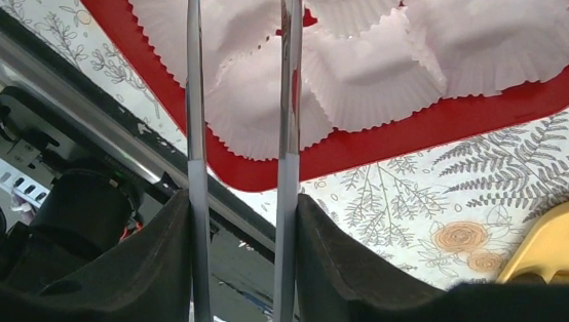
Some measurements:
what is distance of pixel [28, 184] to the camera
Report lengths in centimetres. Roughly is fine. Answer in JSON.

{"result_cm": 36}

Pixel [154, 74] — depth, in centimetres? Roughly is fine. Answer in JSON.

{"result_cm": 22}

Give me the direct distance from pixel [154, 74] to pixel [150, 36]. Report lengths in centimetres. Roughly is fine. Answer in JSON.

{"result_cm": 2}

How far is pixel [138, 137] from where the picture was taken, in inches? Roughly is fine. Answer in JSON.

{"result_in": 13}

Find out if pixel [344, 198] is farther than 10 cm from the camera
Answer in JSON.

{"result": true}

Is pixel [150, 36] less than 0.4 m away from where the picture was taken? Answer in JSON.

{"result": true}

